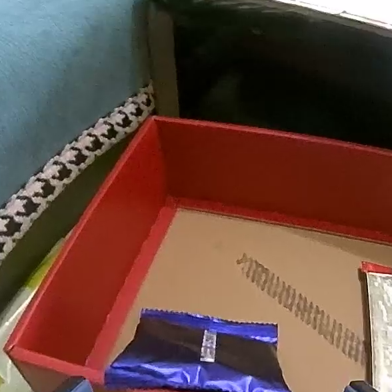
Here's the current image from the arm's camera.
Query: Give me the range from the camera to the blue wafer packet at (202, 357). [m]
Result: 0.203 meters
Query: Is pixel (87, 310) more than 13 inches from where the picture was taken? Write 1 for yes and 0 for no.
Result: 0
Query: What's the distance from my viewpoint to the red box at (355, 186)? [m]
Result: 0.303 meters
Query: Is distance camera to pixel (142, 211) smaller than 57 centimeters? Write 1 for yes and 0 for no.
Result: 1
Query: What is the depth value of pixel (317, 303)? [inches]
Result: 11.1 inches
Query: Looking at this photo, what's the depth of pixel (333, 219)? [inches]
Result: 12.8 inches
